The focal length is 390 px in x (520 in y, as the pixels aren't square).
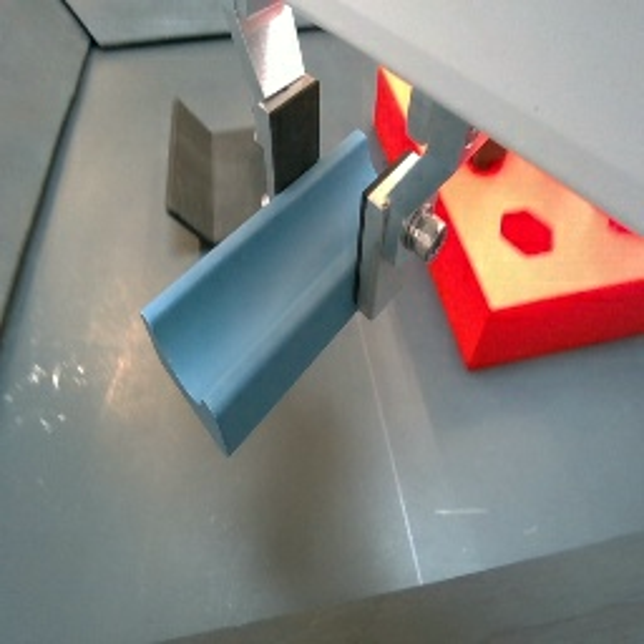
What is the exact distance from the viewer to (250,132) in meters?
0.381

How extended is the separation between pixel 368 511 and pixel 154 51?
0.477 m

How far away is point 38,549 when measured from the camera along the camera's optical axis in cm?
20.8

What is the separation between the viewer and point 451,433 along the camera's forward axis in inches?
9.41

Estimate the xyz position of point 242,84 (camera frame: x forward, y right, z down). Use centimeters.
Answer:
(43.8, -8.1, -20.0)

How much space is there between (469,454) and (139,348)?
0.221m

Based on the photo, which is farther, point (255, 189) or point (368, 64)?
point (368, 64)

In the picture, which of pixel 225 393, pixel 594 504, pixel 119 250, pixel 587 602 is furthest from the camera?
pixel 119 250

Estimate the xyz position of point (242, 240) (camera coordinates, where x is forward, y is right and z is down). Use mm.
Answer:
(131, -24, -20)

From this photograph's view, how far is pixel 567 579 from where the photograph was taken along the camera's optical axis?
184mm

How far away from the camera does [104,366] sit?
0.263 metres

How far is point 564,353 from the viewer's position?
26.6 centimetres

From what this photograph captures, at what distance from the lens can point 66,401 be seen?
0.823ft

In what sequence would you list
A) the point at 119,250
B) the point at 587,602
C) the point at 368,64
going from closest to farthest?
1. the point at 587,602
2. the point at 119,250
3. the point at 368,64

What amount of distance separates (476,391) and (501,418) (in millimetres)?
19

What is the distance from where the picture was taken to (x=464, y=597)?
182 millimetres

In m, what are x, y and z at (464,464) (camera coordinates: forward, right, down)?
(0.230, 0.088, 0.063)

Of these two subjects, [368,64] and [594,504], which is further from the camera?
[368,64]

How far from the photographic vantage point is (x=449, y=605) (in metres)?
0.179

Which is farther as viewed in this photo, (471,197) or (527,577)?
(471,197)

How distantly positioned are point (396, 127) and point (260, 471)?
242 mm

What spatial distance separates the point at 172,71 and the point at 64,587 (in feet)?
1.352

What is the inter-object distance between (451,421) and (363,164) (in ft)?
0.454
